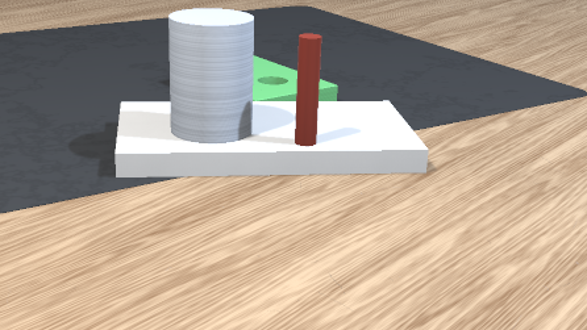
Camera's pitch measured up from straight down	70°
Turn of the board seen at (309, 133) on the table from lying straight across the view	8°
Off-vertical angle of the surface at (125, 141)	90°
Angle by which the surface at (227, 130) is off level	90°
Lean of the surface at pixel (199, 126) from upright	0°
